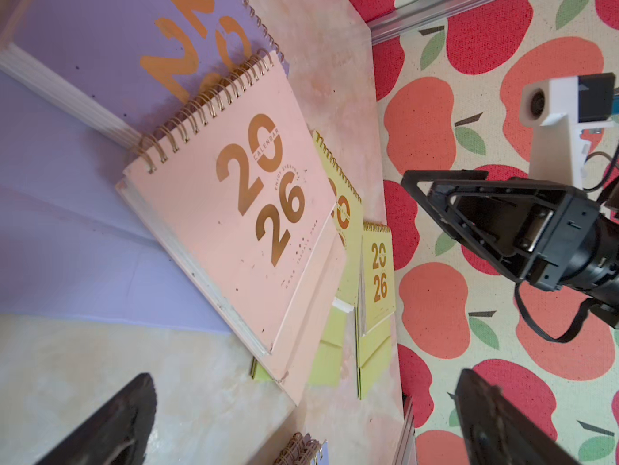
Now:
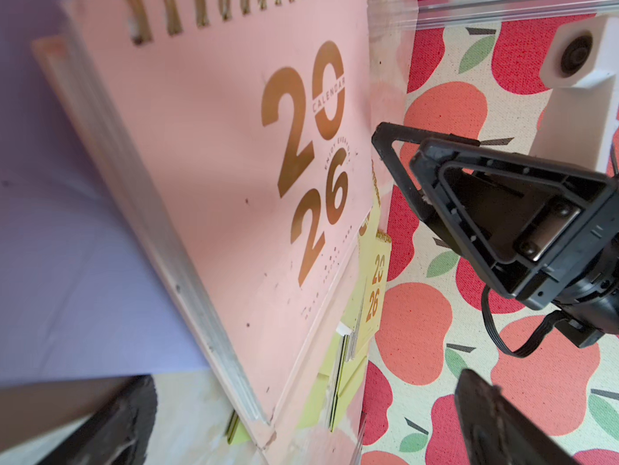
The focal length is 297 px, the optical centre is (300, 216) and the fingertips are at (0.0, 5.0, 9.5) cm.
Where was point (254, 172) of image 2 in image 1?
[220, 207]
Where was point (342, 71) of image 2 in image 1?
[274, 125]
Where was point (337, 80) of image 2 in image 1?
[270, 133]
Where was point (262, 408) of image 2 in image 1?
[263, 344]
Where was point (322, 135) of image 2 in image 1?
[266, 170]
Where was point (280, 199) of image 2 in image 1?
[242, 217]
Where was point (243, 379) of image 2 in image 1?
[243, 323]
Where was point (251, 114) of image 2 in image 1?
[211, 178]
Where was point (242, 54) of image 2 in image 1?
[200, 152]
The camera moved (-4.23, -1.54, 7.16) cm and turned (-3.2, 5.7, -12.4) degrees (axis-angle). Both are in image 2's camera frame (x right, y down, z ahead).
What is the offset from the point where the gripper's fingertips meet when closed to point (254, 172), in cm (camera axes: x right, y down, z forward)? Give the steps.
Same point in image 1: (220, 207)
Lens distortion: small
Without the rotation = (220, 207) rotated by (3.2, -5.7, 12.4) degrees = (193, 169)
Shift in x = 193 − 254 = -61 px
Pixels from centre = 193 − 300 = -107 px
Depth = (focal length × move right − pixels from centre × move ahead) / shift = (297 × (-4.23) − (-107) × 7.16) / (-61) = (-1256.31 − (-766.12)) / (-61) = -490.19 / (-61) = 8.0 cm
Right of the camera = (x − centre x) × depth / focal length = (254 − 300) × 8.0 / 297 = -1.2 cm
Down from the camera = (y − centre y) × depth / focal length = (172 − 216) × 8.0 / 297 = -1.2 cm
Offset = (right, down, depth) − fingertips = (-1.2, -1.2, 8.0) − (0.0, 5.0, 9.5) = (-1.2, -6.2, -1.5) cm
If I closed now, would that point be between the fingertips? no
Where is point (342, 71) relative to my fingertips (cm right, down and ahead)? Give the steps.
Same point in image 1: (274, 125)
Lens distortion: small
Without the rotation = (274, 125) rotated by (3.2, -5.7, 12.4) degrees = (266, 99)
Shift in x = 266 − 342 = -76 px
Pixels from centre = 266 − 300 = -34 px
Depth = (focal length × move right − pixels from centre × move ahead) / shift = (297 × (-4.23) − (-34) × 7.16) / (-76) = (-1256.31 − (-243.44)) / (-76) = -1012.87 / (-76) = 13.3 cm
Right of the camera ≈ 1.9 cm
Down from the camera ≈ -6.1 cm
Offset = (right, down, depth) − fingertips = (1.9, -6.1, 13.3) − (0.0, 5.0, 9.5) = (1.9, -11.1, 3.8) cm
If I closed now, would that point be between the fingertips? no
